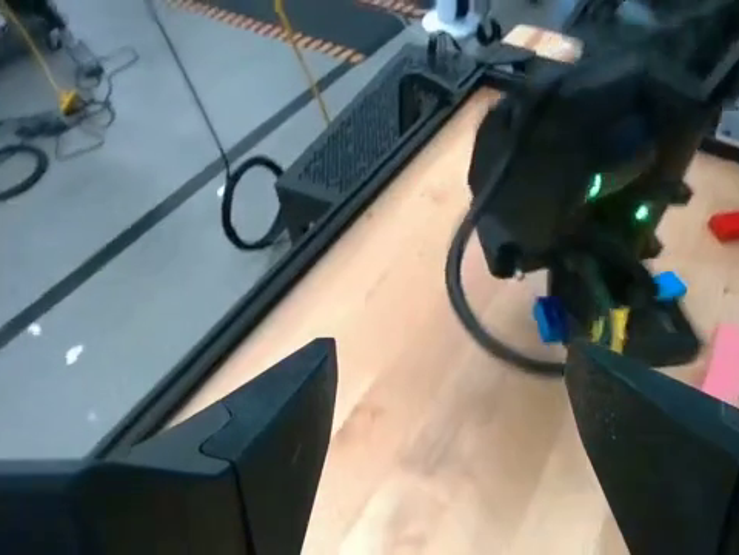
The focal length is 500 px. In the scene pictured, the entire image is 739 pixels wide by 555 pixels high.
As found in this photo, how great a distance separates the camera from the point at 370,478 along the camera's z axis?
13.65 inches

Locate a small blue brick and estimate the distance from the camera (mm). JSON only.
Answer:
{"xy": [551, 321], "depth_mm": 330}

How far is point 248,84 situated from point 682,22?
89.90 inches

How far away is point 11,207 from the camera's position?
186.2 centimetres

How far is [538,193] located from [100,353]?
1.500 meters

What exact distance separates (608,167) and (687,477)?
0.497 ft

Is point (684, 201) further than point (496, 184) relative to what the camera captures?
Yes

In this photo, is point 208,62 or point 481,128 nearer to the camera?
point 481,128

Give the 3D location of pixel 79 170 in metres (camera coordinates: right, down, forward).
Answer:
(-1.095, -0.405, 1.965)

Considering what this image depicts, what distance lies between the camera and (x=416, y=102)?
61.8cm

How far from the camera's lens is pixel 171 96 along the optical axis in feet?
7.321

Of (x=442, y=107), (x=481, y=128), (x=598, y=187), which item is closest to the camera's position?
(x=598, y=187)

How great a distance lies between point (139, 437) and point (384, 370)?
183mm

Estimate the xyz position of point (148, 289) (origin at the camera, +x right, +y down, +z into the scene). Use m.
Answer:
(-0.673, 0.036, 1.575)

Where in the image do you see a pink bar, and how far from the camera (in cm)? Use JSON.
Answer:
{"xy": [724, 358], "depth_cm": 36.5}

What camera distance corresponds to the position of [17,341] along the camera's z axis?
149.5cm

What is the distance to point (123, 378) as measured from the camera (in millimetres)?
1389

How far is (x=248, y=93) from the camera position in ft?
7.199

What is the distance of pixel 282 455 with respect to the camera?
0.074 metres
